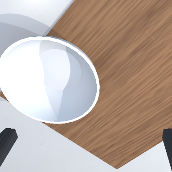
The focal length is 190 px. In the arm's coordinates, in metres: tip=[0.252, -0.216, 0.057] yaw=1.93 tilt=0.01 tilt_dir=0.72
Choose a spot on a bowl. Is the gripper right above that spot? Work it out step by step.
Bowl: at (49, 79)
Spot straight below the gripper: (103, 42)
Error right in the picture ≈ -0.071 m
Error up in the picture ≈ -0.047 m
Picture right, in the arm's axes = (cos(yaw), sin(yaw)) = (cos(1.93), sin(1.93)) = (-0.352, 0.936)
Picture up, in the arm's axes = (-sin(yaw), cos(yaw)) = (-0.936, -0.352)
Move = error right × picture right + error up × picture up = -0.071 × (-0.352, 0.936) + (-0.047) × (-0.936, -0.352) = (0.069, -0.050) m
Target = tip + move = (0.252, -0.216) + (0.069, -0.050) = (0.321, -0.266) m
Length of the move = √(0.069² + (-0.050)²) = 0.085 m
Lined up (within 0.02 m)? 0.085 ≥ 0.02, so no
